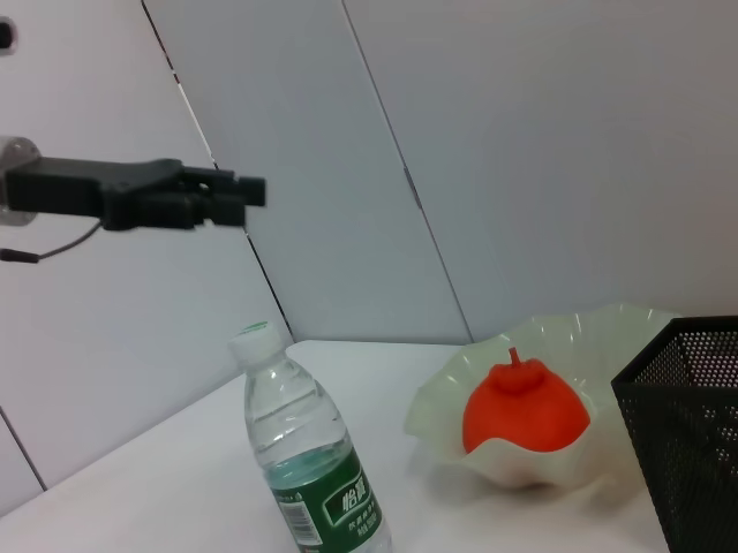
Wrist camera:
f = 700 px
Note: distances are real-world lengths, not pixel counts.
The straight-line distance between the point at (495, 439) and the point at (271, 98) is 58.4 centimetres.
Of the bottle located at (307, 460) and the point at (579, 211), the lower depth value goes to the bottle located at (307, 460).
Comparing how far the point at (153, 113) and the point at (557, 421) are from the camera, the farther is the point at (153, 113).
